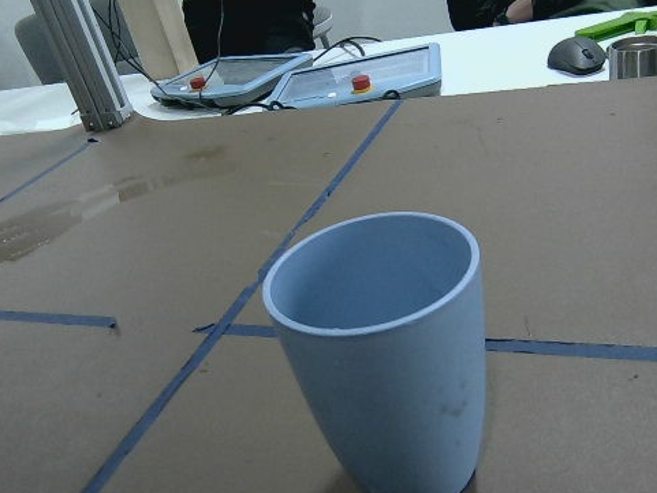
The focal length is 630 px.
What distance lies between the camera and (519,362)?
0.316 m

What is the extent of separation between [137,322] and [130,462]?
12.9 centimetres

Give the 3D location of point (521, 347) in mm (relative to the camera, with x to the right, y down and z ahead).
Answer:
(101, 53, 324)

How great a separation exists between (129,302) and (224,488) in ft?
0.676

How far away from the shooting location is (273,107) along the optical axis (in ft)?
3.453

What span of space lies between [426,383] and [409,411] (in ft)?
0.046

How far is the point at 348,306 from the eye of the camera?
264 millimetres

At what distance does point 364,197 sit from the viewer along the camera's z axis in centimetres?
52.0

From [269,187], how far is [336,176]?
63 mm

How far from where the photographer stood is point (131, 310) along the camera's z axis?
1.479 ft

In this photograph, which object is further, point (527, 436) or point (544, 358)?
point (544, 358)

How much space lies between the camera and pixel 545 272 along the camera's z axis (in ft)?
1.229

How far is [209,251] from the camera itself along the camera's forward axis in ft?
1.638

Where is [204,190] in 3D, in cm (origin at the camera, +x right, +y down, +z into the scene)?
(-11.8, -5.3, 61.0)

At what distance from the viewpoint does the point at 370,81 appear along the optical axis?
38.97 inches

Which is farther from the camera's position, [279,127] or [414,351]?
[279,127]

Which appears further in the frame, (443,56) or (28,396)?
(443,56)

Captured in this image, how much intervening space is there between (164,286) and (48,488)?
0.576 feet

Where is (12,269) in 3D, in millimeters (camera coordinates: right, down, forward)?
(-268, 20, 556)

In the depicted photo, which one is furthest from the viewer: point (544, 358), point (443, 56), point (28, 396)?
point (443, 56)

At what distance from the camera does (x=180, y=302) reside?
0.444 metres

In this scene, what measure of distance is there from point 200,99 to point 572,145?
33.13 inches

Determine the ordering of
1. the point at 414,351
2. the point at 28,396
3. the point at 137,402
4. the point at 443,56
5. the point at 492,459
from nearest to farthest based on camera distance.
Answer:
the point at 414,351, the point at 492,459, the point at 137,402, the point at 28,396, the point at 443,56
